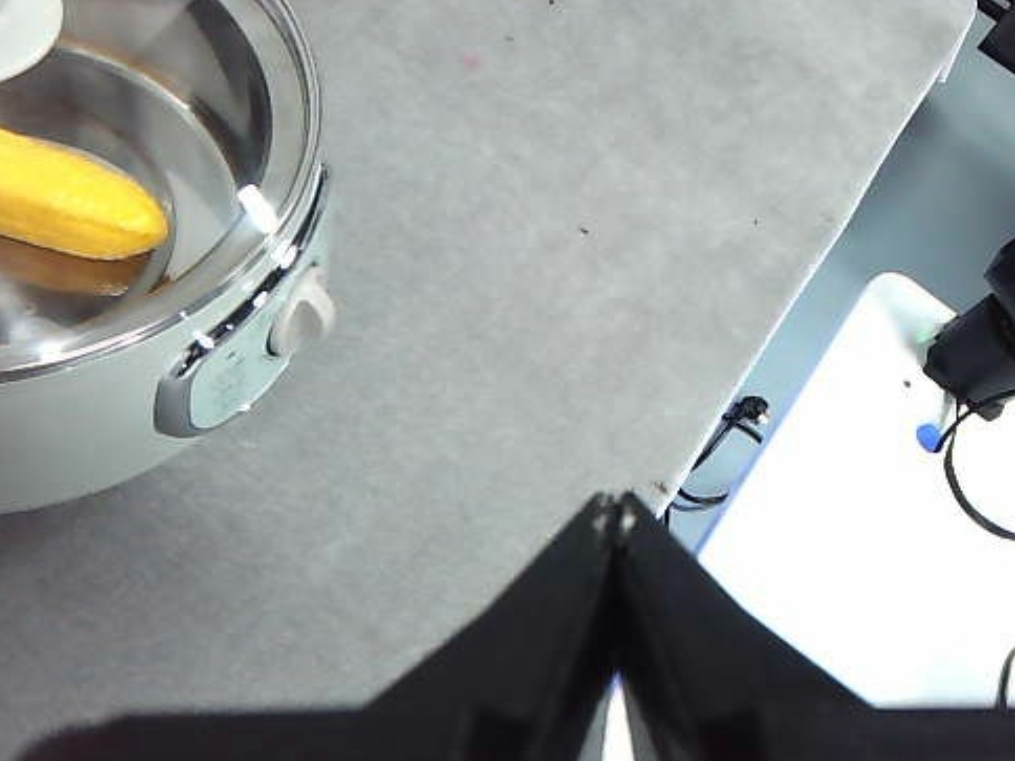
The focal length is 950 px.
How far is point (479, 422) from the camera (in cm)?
48.9
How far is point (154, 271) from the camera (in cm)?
41.2
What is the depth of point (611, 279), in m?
0.562
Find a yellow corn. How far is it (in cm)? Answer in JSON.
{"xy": [42, 191], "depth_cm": 34.5}
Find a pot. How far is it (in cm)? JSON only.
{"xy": [116, 395], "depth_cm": 32.4}
